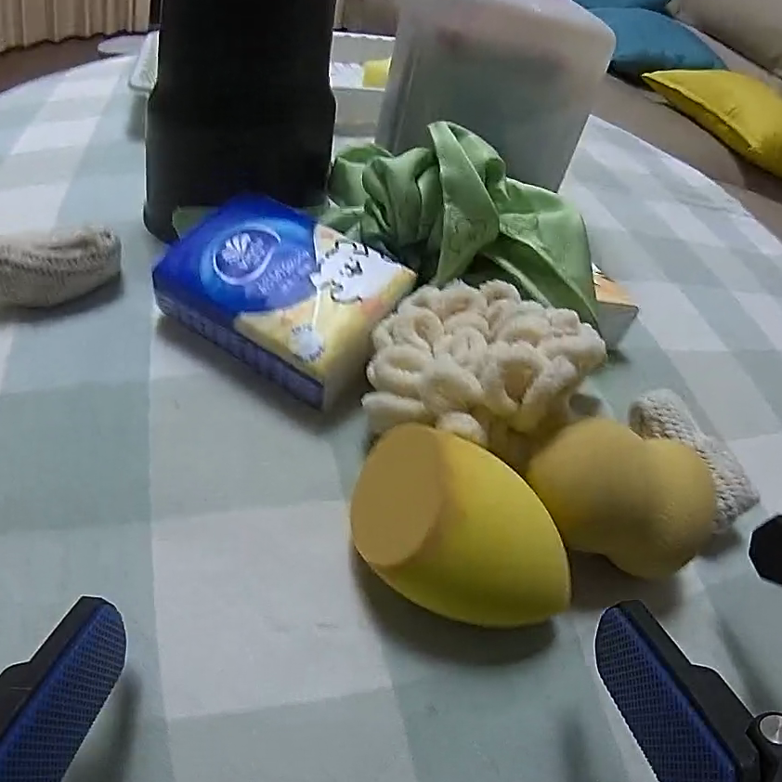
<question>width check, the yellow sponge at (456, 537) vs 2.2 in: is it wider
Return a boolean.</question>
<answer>False</answer>
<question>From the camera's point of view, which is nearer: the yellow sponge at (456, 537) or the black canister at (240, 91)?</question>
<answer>That would be the yellow sponge.</answer>
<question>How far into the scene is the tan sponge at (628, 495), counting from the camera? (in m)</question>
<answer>Around 0.13 m.</answer>
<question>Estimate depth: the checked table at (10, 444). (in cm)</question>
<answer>Depth: 15 cm.</answer>
